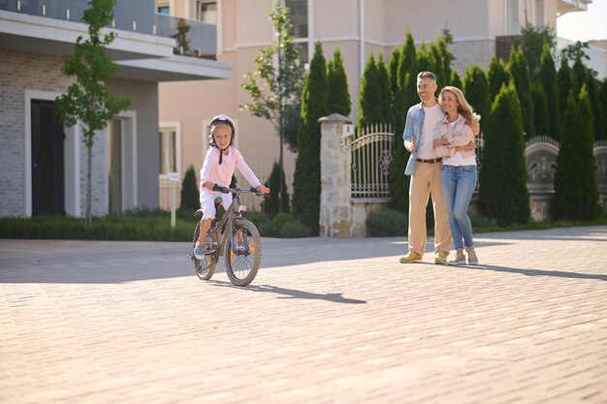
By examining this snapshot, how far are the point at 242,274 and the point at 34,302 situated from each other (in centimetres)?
216

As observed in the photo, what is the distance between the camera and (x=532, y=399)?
18.6ft

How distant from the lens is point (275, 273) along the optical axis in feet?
43.2

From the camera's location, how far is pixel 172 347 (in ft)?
24.9

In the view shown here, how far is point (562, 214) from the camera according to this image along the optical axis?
1064 inches

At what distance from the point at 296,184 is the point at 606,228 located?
664 centimetres

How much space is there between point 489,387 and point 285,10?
26.4 meters

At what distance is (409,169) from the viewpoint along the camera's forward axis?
1411 cm

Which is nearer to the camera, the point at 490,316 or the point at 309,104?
the point at 490,316

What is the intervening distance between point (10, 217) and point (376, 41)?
53.1ft

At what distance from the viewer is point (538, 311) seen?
924 centimetres

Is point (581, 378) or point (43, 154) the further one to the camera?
point (43, 154)

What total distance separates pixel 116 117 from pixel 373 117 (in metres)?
8.96

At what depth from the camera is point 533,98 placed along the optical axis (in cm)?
2923

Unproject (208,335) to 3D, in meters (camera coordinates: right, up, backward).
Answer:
(-0.64, -0.90, -8.09)

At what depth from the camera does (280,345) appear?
7578 millimetres

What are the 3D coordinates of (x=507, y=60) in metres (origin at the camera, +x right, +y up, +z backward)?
(6.29, 4.36, -36.91)

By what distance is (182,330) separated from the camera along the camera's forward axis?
8.36 m

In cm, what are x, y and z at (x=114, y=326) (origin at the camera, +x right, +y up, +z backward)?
(-137, -90, -872)

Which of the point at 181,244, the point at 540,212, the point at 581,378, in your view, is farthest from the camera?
the point at 540,212

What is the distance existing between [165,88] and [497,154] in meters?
18.1

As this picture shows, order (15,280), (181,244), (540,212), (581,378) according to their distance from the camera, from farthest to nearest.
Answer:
(540,212) → (181,244) → (15,280) → (581,378)

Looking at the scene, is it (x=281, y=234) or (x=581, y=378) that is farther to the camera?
(x=281, y=234)
